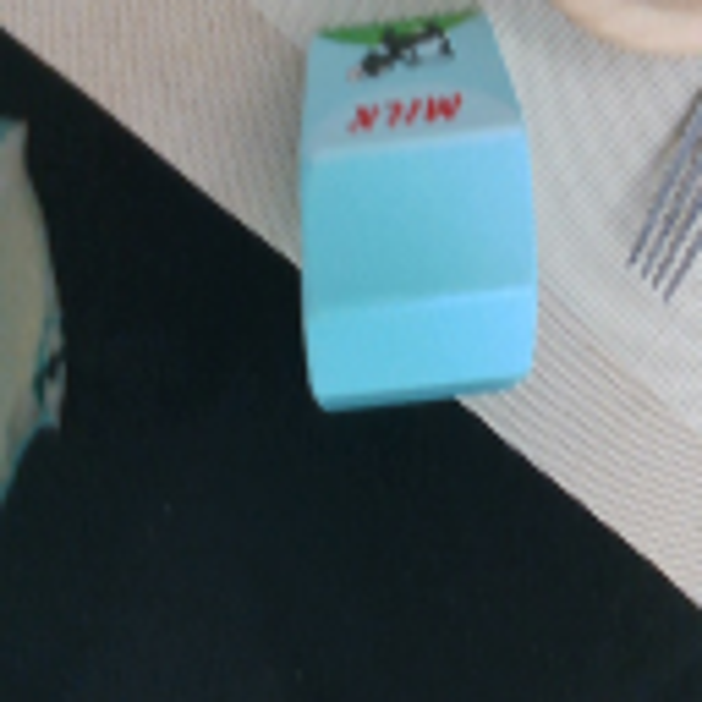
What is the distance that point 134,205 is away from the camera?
20.6 cm

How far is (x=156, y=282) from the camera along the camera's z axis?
0.709ft

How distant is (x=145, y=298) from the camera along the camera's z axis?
0.219m

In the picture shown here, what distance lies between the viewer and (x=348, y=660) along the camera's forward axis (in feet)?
0.873
